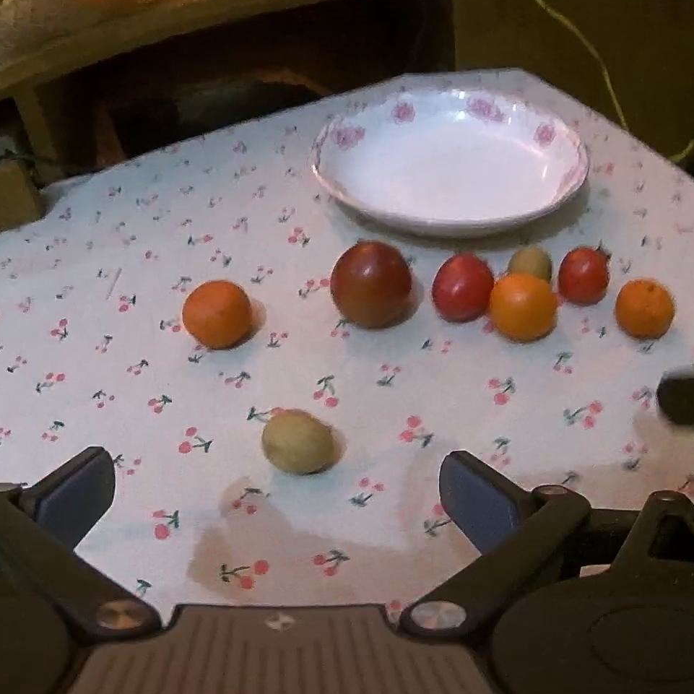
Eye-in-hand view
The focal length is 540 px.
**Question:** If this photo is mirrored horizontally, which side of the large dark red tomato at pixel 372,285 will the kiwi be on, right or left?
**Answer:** left

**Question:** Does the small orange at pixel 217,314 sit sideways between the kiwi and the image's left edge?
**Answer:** yes

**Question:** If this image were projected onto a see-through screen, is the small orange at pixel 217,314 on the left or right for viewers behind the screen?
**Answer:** right

